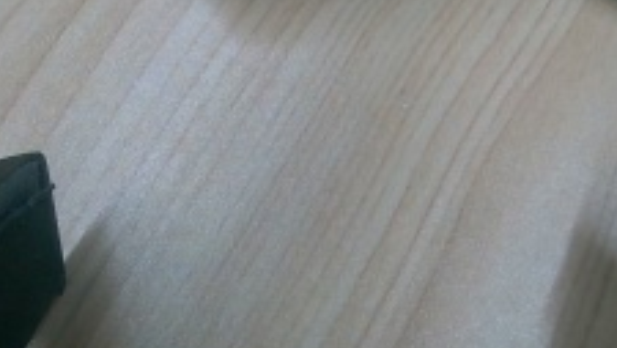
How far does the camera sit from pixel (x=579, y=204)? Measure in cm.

10.4 centimeters.

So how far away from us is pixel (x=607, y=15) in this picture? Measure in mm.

121 millimeters.

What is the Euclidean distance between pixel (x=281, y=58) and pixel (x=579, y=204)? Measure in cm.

6.0 centimeters.

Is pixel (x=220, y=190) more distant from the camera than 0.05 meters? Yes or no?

Yes.

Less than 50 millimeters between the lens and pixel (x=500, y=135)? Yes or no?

No.

